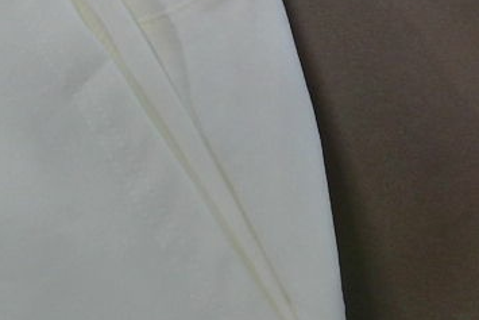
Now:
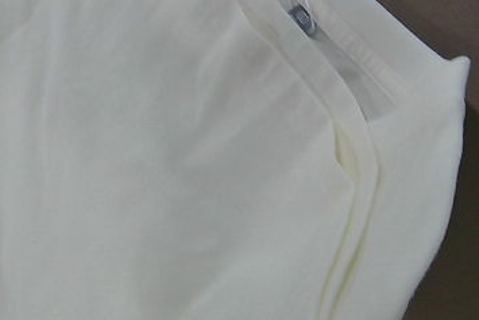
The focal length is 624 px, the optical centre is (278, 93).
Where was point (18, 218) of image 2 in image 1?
out of view
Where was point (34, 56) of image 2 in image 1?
out of view
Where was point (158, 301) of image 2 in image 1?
out of view
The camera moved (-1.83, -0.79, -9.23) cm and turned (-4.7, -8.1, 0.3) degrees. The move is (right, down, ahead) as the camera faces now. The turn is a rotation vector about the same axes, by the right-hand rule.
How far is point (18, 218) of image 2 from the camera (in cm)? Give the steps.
Match in image 1: out of view, so can't triangulate
Depth by eye: about 36.3 cm
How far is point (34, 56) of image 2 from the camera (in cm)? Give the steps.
Match in image 1: out of view, so can't triangulate
Depth by eye: about 36.0 cm
